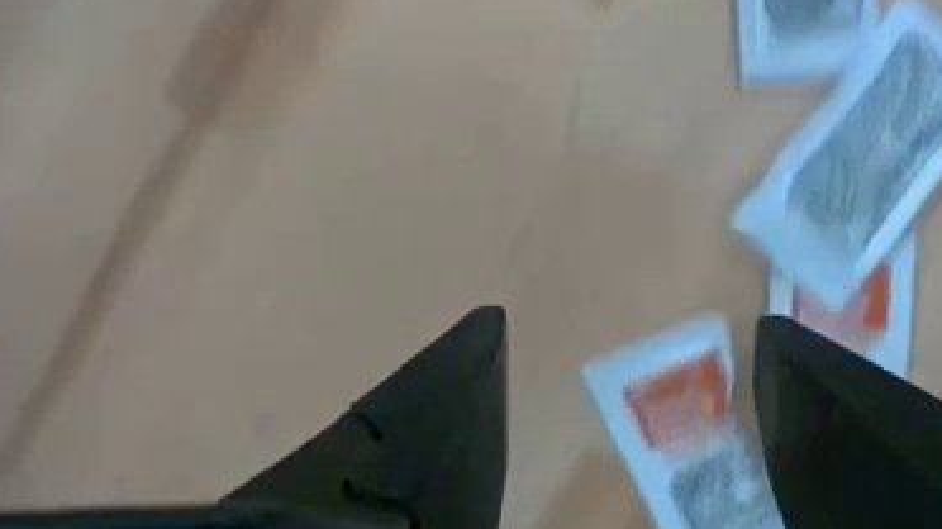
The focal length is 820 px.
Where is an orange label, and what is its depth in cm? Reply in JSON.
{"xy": [679, 398], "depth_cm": 17.2}
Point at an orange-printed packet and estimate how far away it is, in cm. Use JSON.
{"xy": [872, 325], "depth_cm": 17.5}
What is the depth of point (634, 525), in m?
0.173
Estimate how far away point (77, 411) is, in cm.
16.3
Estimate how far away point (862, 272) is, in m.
0.174
